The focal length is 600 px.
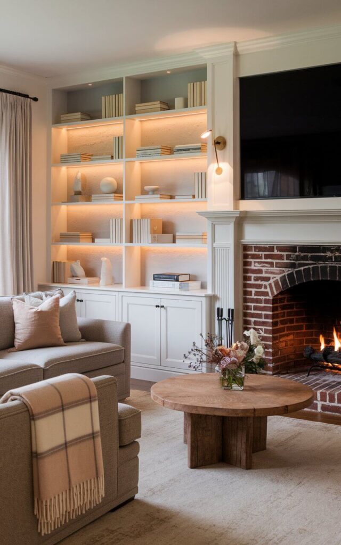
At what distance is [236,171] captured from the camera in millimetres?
5125

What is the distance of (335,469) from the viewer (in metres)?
3.44

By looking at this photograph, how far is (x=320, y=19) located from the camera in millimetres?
4422

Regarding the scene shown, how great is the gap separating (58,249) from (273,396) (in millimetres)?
3577

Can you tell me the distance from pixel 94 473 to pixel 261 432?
148 centimetres

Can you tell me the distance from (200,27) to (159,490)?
3.40 m

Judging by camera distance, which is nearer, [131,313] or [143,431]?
[143,431]

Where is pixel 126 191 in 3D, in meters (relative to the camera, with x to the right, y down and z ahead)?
(-0.43, -0.79, 5.82)

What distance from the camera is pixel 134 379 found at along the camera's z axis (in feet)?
18.2

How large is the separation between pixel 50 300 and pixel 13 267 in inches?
53.9

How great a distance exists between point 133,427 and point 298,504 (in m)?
0.91

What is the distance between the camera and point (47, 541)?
2.47m

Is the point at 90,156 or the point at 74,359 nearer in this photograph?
the point at 74,359

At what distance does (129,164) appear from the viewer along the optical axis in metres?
5.83

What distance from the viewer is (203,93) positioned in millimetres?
5328

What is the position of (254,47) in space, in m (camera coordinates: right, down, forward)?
(0.69, -1.87, 4.95)

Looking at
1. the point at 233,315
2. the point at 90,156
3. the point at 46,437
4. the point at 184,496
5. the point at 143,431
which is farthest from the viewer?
the point at 90,156

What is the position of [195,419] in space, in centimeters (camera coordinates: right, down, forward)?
(14, 84, 341)

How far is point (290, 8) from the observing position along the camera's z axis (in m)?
4.19

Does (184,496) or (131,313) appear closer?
(184,496)

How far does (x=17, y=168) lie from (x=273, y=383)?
11.3 ft

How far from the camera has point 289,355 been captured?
5211mm

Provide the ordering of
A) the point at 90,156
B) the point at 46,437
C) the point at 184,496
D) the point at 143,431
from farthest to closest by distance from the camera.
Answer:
1. the point at 90,156
2. the point at 143,431
3. the point at 184,496
4. the point at 46,437
